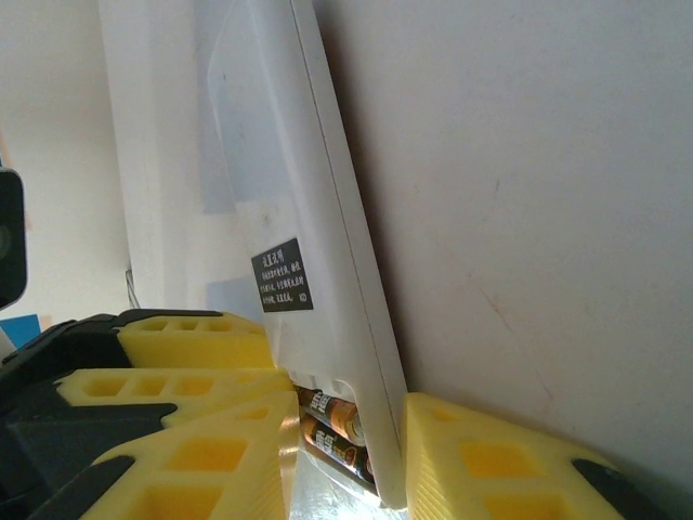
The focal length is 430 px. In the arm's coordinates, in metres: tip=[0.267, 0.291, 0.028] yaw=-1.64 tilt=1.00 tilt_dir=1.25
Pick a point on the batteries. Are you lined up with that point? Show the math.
Batteries: pixel (339, 426)
Spot straight below the gripper: (355, 410)
Offset right in the picture ≈ -0.006 m
Offset up in the picture ≈ -0.006 m
Picture right, in the arm's axes = (cos(yaw), sin(yaw)) = (cos(-1.64), sin(-1.64)) = (-0.069, -0.998)
Picture up, in the arm's axes = (-sin(yaw), cos(yaw)) = (0.998, -0.069)
Move = offset right × picture right + offset up × picture up = -0.006 × (-0.069, -0.998) + (-0.006) × (0.998, -0.069) = (-0.006, 0.006) m
Target = tip + move = (0.267, 0.291) + (-0.006, 0.006) = (0.261, 0.297) m
Length of the move = √((-0.006)² + 0.006²) = 0.008 m
Lined up (within 0.02 m)? 0.008 < 0.02, so yes
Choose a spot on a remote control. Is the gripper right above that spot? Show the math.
Remote control: pixel (286, 195)
Spot straight below the gripper: (355, 410)
Offset right in the picture ≈ -0.025 m
Offset up in the picture ≈ 0.045 m
Picture right, in the arm's axes = (cos(yaw), sin(yaw)) = (cos(-1.64), sin(-1.64)) = (-0.069, -0.998)
Picture up, in the arm's axes = (-sin(yaw), cos(yaw)) = (0.998, -0.069)
Move = offset right × picture right + offset up × picture up = -0.025 × (-0.069, -0.998) + 0.045 × (0.998, -0.069) = (0.047, 0.022) m
Target = tip + move = (0.267, 0.291) + (0.047, 0.022) = (0.314, 0.313) m
Length of the move = √(0.047² + 0.022²) = 0.052 m
Lined up (within 0.02 m)? 0.052 ≥ 0.02, so no
